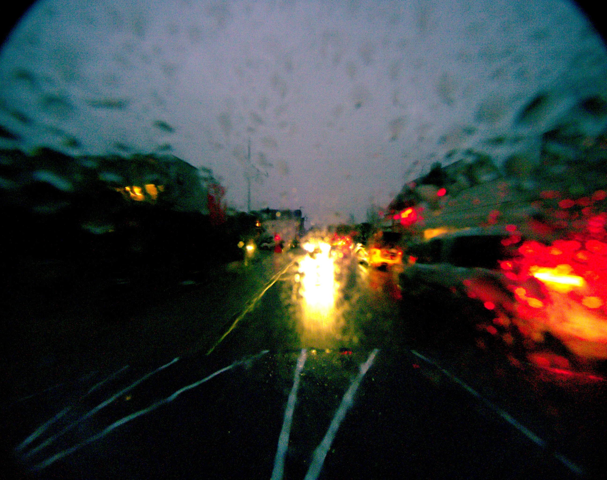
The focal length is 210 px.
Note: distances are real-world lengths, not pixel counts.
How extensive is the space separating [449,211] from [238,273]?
15.3m

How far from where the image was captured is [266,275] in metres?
10.2

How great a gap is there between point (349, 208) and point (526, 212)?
126ft

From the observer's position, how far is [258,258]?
61.6 feet

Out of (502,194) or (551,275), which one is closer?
(551,275)

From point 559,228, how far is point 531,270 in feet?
32.6

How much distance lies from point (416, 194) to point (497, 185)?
60.7 feet

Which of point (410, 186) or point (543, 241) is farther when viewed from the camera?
point (410, 186)

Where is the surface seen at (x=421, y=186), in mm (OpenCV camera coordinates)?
(16417, -7881, 30044)

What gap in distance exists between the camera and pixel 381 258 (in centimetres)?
1208

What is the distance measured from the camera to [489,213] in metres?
11.1

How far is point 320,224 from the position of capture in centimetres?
5499

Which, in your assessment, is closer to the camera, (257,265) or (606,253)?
(606,253)

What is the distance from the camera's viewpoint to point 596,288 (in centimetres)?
226

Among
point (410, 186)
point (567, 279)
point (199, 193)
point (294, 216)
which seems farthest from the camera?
point (294, 216)

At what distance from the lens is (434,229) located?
625 inches

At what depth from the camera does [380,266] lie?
1198 centimetres

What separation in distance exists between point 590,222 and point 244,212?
24.9m

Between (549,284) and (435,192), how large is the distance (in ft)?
94.0

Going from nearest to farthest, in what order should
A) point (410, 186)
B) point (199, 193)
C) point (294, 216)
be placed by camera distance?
point (199, 193)
point (410, 186)
point (294, 216)

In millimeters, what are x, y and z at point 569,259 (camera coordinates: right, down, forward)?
(2902, 189, 2332)

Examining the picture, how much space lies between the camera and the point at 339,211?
48.5 m

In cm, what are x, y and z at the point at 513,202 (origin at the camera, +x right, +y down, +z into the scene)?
(1037, -196, 1059)
